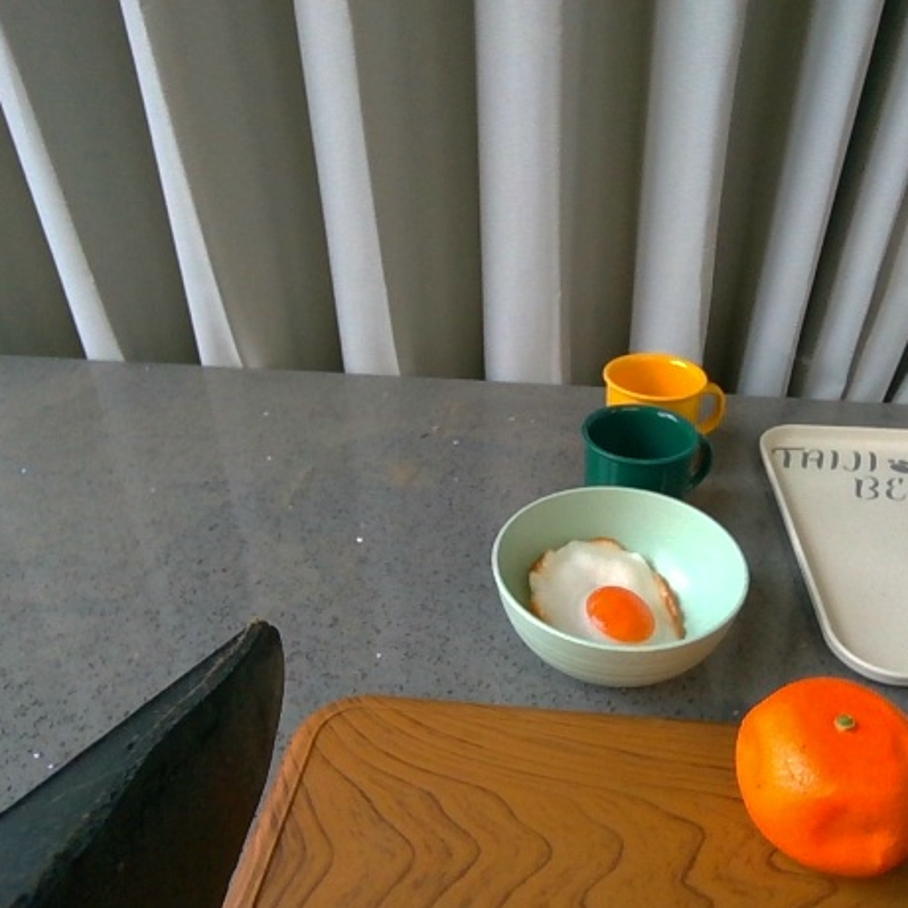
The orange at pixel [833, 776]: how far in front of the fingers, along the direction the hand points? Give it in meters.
0.115 meters
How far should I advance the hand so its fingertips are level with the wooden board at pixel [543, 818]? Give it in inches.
5.3 inches
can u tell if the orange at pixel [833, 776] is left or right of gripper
Right
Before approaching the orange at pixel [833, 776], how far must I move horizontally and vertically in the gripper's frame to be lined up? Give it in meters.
0.104 meters right / 0.164 meters down
